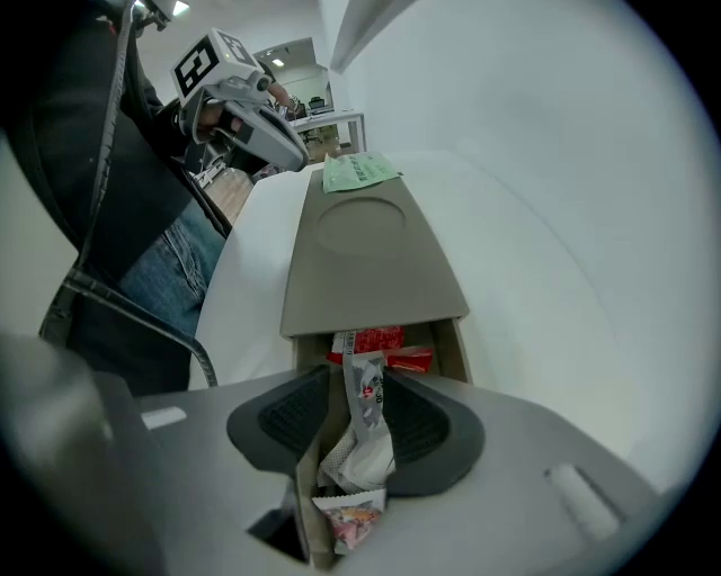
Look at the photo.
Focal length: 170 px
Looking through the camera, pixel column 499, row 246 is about 0.194 m away.
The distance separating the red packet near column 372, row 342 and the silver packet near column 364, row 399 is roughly 0.043 m.
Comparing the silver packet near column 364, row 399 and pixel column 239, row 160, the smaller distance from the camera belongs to the silver packet near column 364, row 399.
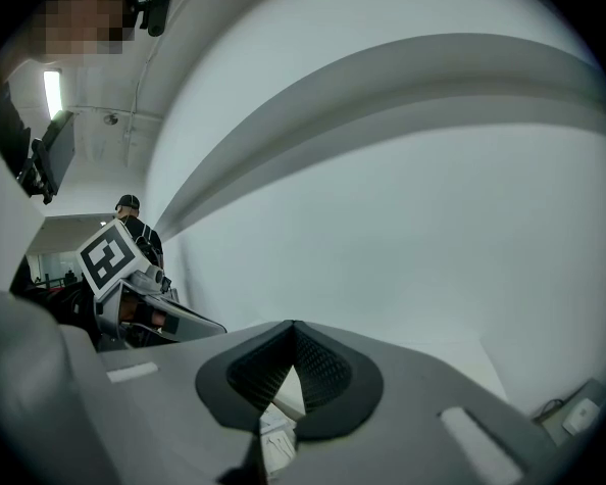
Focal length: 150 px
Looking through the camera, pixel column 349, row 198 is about 0.420 m away.
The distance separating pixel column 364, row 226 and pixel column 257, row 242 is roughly 0.430 m.
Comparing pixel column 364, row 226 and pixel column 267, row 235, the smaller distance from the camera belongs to pixel column 364, row 226.
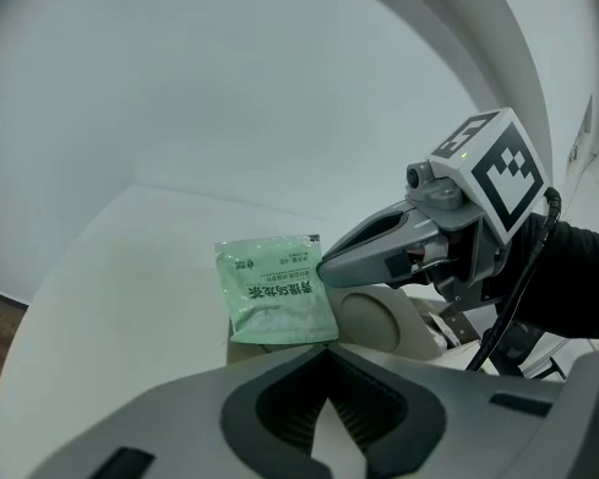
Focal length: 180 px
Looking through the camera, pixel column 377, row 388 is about 0.053 m away.
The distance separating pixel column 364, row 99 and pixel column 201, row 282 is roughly 0.490 m.
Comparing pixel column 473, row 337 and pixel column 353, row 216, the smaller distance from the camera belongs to pixel column 473, row 337.
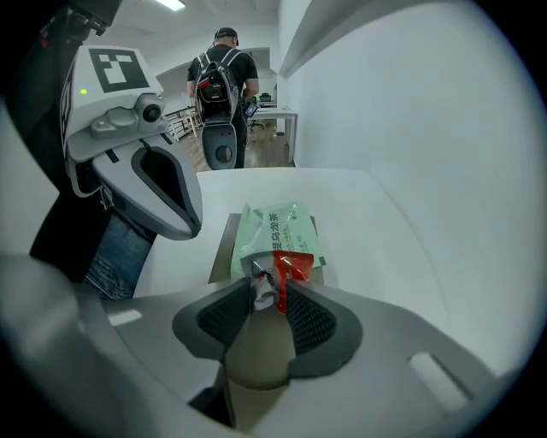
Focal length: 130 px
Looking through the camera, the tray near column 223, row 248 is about 0.138 m away.
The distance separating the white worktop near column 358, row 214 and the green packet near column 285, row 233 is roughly 0.210 m.
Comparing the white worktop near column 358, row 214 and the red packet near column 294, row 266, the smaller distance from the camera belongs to the red packet.
